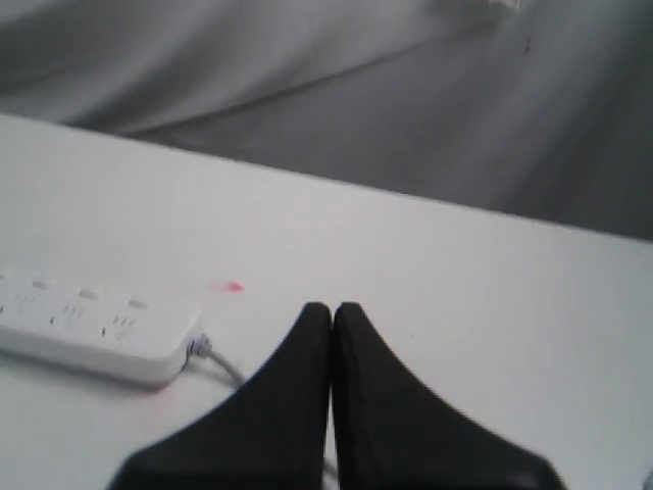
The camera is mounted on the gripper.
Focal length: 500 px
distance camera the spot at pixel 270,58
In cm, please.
Somewhere near 118.4 cm.
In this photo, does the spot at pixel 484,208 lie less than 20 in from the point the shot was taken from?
No
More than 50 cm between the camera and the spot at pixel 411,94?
Yes
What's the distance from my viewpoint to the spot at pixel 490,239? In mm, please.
About 621 mm.
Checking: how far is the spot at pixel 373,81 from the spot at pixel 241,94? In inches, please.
They're about 12.9 in apart.
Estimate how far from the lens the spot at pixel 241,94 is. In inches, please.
The depth is 48.8 in.
